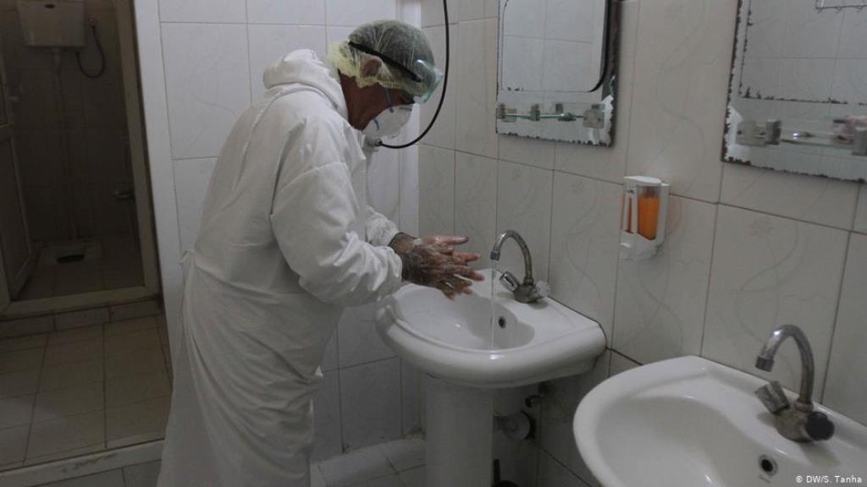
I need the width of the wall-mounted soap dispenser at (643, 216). 9 cm
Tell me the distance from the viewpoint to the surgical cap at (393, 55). 185 cm
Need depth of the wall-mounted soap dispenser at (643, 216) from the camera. 170 cm
